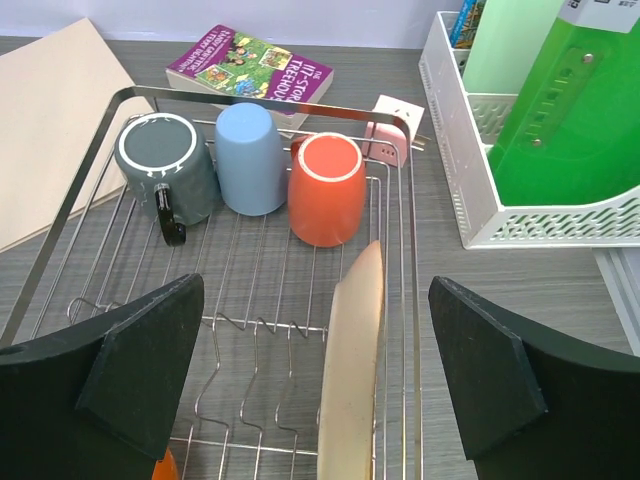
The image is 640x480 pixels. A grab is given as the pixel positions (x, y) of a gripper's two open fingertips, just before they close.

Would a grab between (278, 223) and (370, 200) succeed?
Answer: No

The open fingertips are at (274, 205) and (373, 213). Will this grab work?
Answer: No

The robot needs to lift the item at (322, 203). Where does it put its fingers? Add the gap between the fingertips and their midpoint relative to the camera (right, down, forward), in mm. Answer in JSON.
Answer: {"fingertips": [[280, 176], [374, 189]], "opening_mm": 90, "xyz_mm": [6, -54, 371]}

